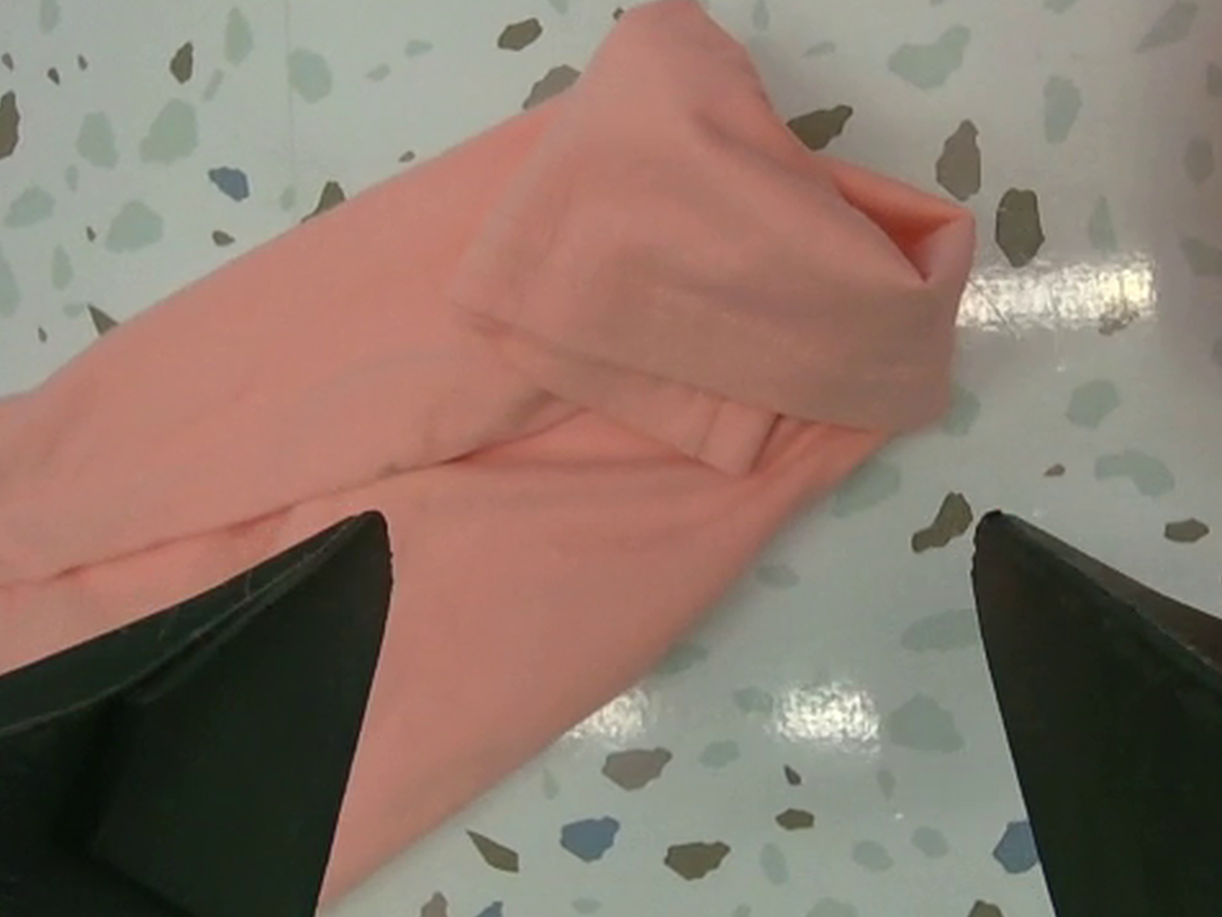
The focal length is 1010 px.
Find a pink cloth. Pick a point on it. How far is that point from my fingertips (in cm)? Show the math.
Where the fingertips would meet: at (678, 540), depth ≈ 14.9 cm
Pink cloth: at (591, 345), depth ≈ 25.8 cm
Ahead = object depth − fingertip depth = 25.8 − 14.9 = 10.9 cm
Right of the fingertips ≈ -2.3 cm
Down from the fingertips ≈ -3.7 cm
Distance = √(ahead² + right² + down²) = √(10.9² + (-2.3)² + (-3.7)²) = 11.7 cm
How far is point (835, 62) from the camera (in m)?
0.275
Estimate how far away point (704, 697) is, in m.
0.286
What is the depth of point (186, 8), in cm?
32.0
